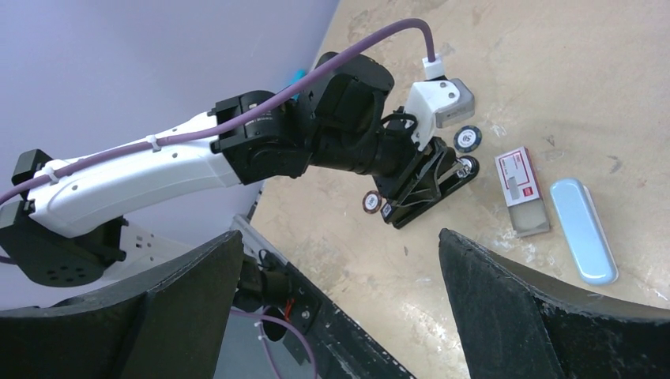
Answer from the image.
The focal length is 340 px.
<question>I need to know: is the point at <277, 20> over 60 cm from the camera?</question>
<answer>yes</answer>
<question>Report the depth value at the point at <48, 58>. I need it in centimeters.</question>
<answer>57 cm</answer>
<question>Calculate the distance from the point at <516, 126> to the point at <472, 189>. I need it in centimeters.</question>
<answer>10 cm</answer>
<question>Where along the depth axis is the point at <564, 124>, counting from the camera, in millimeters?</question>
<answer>399 mm</answer>
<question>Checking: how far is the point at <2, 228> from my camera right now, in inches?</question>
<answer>11 in</answer>
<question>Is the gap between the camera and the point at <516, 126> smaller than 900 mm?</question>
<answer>yes</answer>
